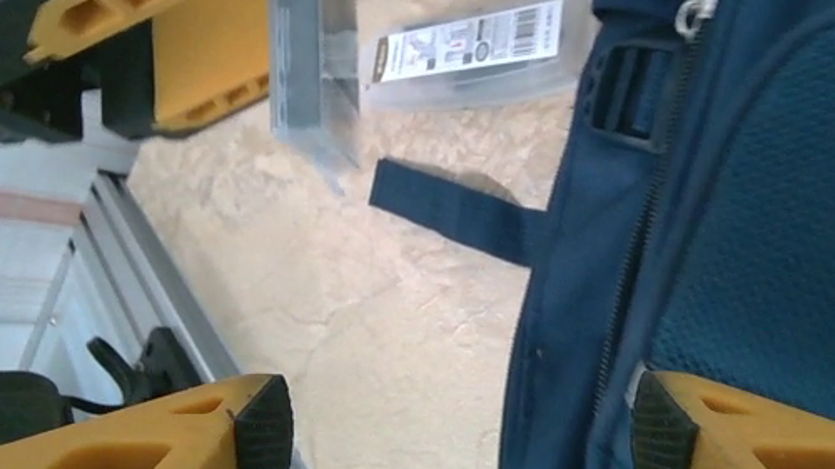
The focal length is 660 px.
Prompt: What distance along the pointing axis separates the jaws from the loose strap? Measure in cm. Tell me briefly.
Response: 18.8 centimetres or so.

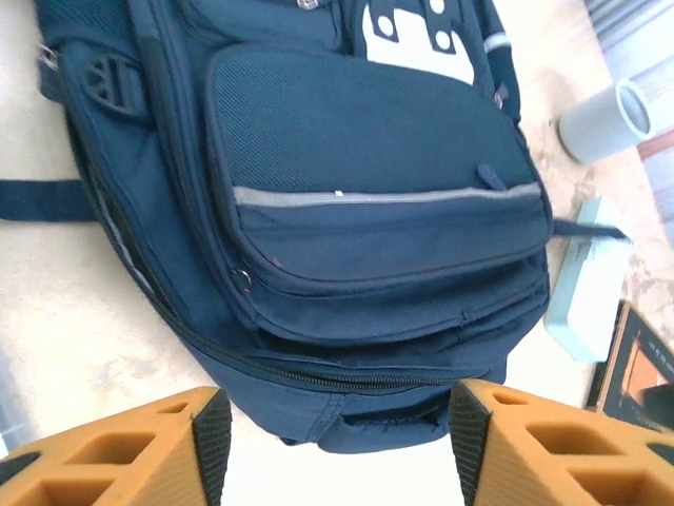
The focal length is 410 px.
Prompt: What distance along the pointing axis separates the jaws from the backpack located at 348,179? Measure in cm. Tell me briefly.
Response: 15.0 centimetres or so.

